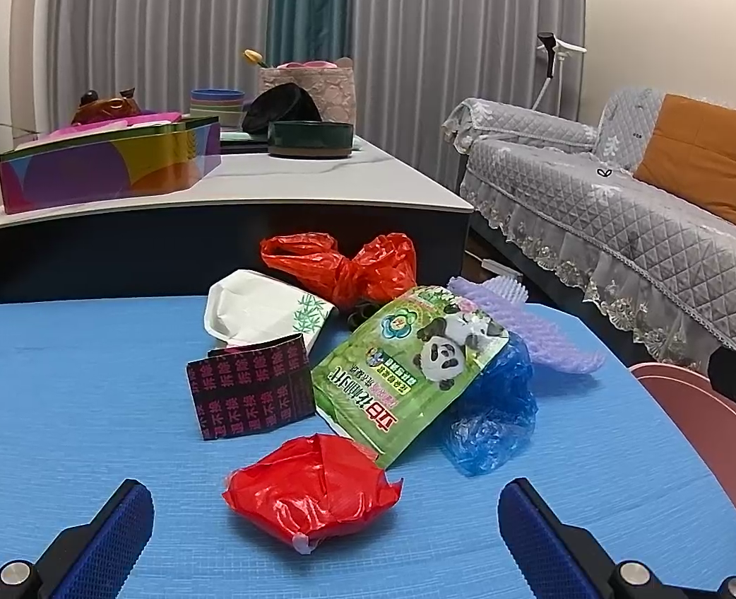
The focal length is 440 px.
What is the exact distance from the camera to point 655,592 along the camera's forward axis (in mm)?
53

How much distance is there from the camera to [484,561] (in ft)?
0.61

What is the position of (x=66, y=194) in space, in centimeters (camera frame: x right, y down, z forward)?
(-31.9, -12.6, 37.8)

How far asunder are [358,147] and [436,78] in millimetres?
1536

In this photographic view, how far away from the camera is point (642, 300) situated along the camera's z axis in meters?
0.77

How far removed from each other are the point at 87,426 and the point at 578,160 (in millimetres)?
1706

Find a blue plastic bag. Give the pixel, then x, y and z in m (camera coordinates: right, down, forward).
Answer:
(494,422), at (0.081, 0.076, 0.261)

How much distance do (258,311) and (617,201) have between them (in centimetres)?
87.0

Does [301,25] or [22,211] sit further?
[301,25]

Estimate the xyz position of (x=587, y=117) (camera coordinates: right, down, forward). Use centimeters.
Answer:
(123.9, -105.3, 208.1)

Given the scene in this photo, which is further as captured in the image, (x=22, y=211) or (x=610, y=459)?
(x=22, y=211)

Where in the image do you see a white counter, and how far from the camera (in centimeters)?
(215, 196), 39.2 centimeters

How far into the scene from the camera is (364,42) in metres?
1.93

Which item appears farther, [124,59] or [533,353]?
[124,59]

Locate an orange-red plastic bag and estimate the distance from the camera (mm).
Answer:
[342, 263], 365 mm

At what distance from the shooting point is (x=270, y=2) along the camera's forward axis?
5.700ft

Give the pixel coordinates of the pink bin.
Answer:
(709, 429)

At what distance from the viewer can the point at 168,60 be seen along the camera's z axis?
177.6 cm

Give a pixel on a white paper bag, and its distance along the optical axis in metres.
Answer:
[260, 312], 0.315 metres

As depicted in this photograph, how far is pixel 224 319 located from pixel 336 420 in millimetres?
113

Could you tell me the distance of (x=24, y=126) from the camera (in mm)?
1367

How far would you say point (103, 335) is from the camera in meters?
0.34

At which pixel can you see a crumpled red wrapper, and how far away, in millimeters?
[310,496], 180 millimeters
